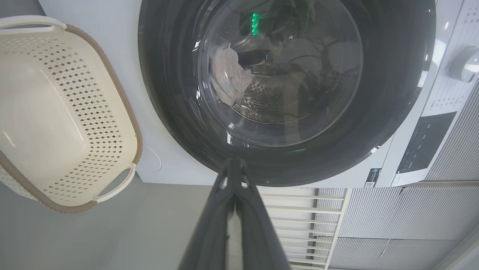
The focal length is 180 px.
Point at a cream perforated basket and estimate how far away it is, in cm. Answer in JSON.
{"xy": [70, 138], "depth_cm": 38.7}
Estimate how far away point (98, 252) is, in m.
0.418
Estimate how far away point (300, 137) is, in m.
0.367
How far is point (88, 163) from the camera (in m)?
0.389
